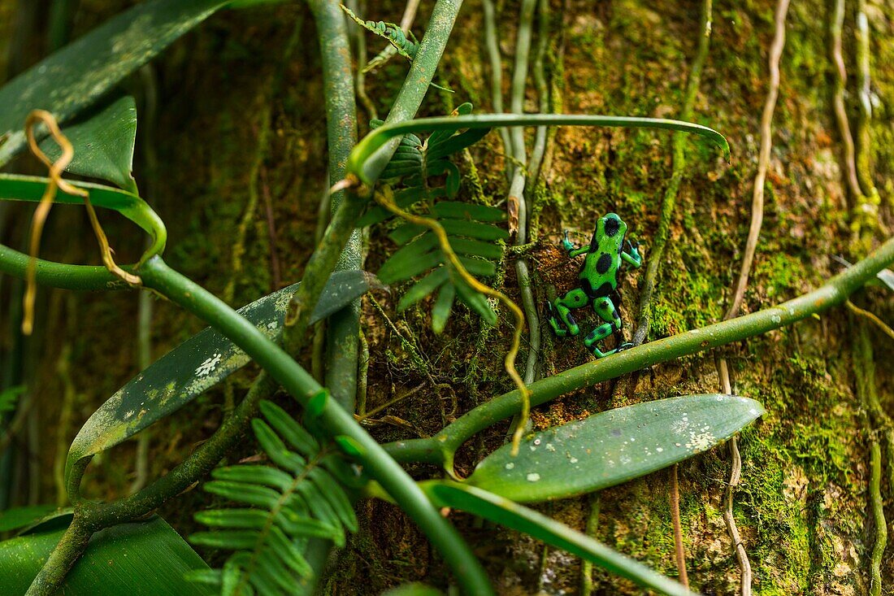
(1) Let me know the length of the green and black frog at pixel 596,283. Give it in cm.
Solution: 4.0
(2) How wide do my fingers need to spread to hold the hanging root at pixel 481,288? Give it in cm.
Solution: 0.3
(3) Who's farther from the camera here, the green and black frog at pixel 596,283 or the hanging root at pixel 481,288?
Solution: green and black frog
